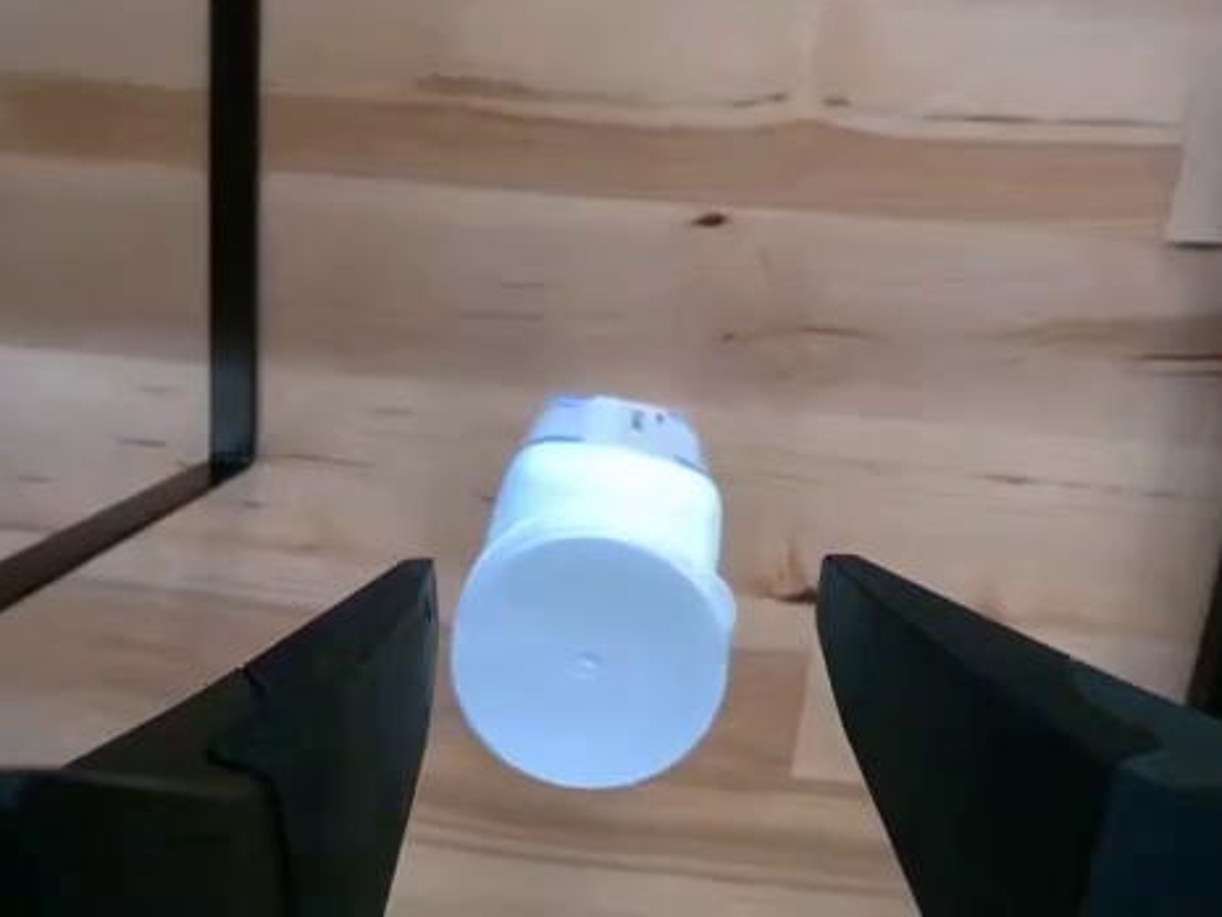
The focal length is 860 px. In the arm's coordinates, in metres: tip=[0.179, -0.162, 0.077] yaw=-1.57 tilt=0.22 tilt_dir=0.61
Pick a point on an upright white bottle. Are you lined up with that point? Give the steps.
Upright white bottle: pixel (589, 631)
Spot straight below the gripper: (645, 569)
Offset right in the image ≈ -0.007 m
Offset up in the image ≈ -0.009 m
Image right, in the arm's axes = (cos(yaw), sin(yaw)) = (cos(-1.57), sin(-1.57)) = (0.001, -1.000)
Image up, in the arm's axes = (-sin(yaw), cos(yaw)) = (1.000, 0.001)
Move = offset right × image right + offset up × image up = -0.007 × (0.001, -1.000) + (-0.009) × (1.000, 0.001) = (-0.009, 0.007) m
Goal = tip + move = (0.179, -0.162) + (-0.009, 0.007) = (0.170, -0.155) m
Length of the move = √((-0.009)² + 0.007²) = 0.011 m
Lined up (within 0.02 m)? 0.011 < 0.02, so yes
